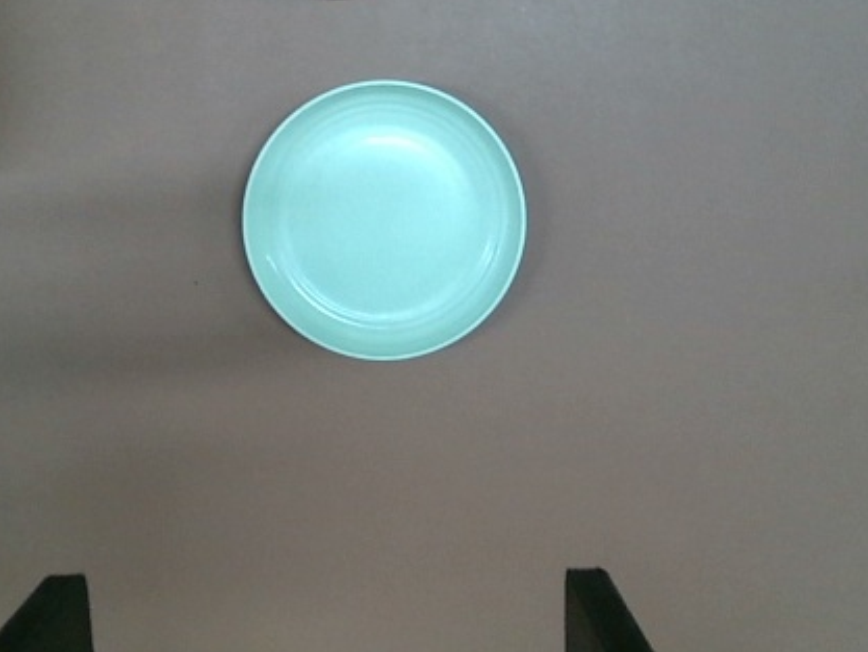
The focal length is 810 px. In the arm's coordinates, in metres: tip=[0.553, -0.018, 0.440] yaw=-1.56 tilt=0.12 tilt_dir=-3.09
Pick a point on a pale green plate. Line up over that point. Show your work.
Pale green plate: at (386, 221)
Where the gripper would land: (370, 214)
Offset right in the picture ~ 0.010 m
Offset up in the picture ~ -0.005 m
Picture right, in the arm's axes = (cos(yaw), sin(yaw)) = (cos(-1.56), sin(-1.56)) = (0.011, -1.000)
Picture up, in the arm's axes = (-sin(yaw), cos(yaw)) = (1.000, 0.011)
Move = offset right * picture right + offset up * picture up = 0.010 * (0.011, -1.000) + (-0.005) * (1.000, 0.011) = (-0.005, -0.010) m
New position = tip + move = (0.553, -0.018) + (-0.005, -0.010) = (0.548, -0.028) m
Length of the move = sqrt((-0.005)**2 + (-0.010)**2) = 0.011 m
Lined up before the move (within 0.02 m)? 0.011 < 0.02, so yes
